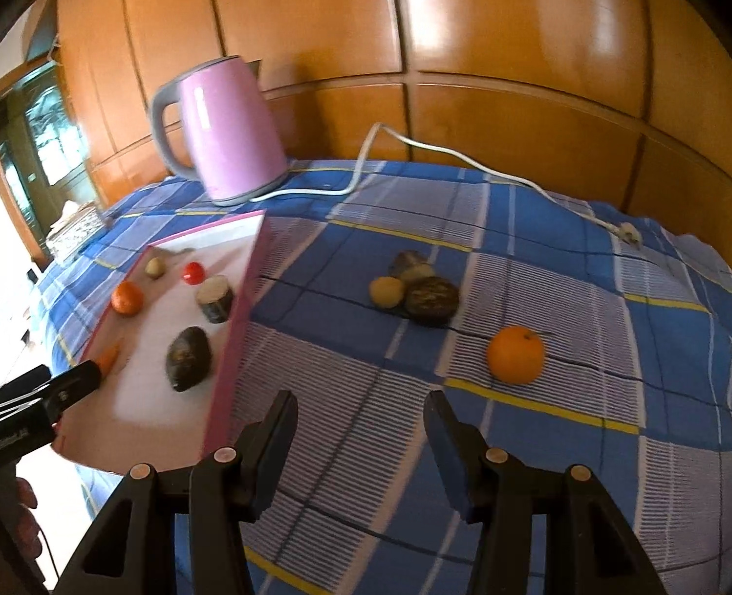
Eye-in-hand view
the small yellow fruit at <387, 292> further than 4 inches from cam
(Y/N)
=> Y
the spot at <130, 146> further than 10 inches from cam
(Y/N)
=> Y
the spot at <346, 122> further than 40 inches from cam
(Y/N)
=> N
the spot at <459, 535> further than 3 inches from cam
(Y/N)
=> Y
the spot at <305, 207> further than 40 inches from cam
(Y/N)
=> N
the spot at <362, 451> further than 10 inches from cam
(Y/N)
=> N
What's the z-distance of the spot at <311, 490> from the camera?
=> 5.6 inches
